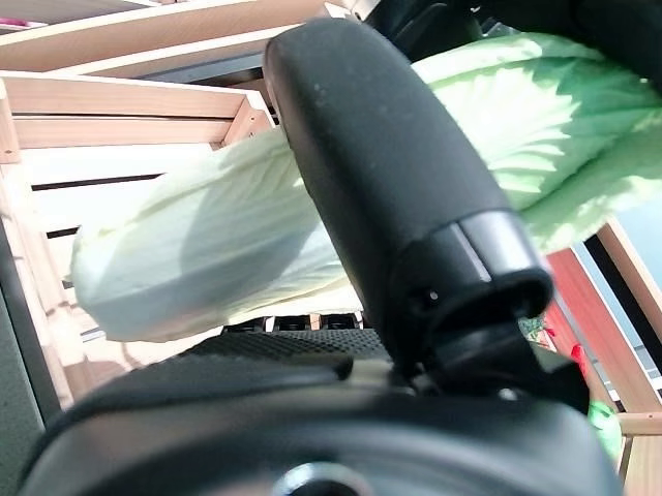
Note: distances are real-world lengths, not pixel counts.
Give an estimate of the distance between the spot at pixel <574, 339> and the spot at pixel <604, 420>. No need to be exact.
15 centimetres.
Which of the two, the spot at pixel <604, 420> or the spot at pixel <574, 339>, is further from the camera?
The spot at pixel <574, 339>.
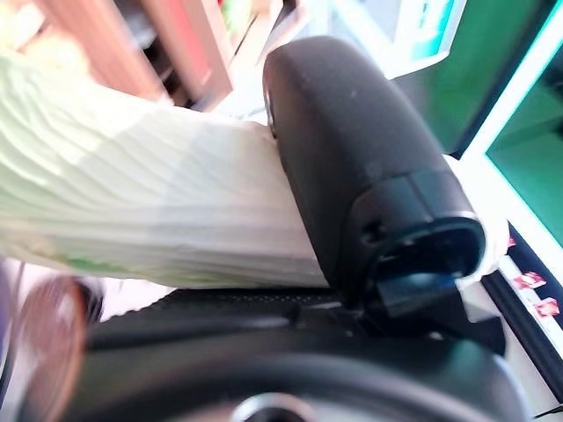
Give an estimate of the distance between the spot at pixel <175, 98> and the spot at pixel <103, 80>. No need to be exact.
14 centimetres.
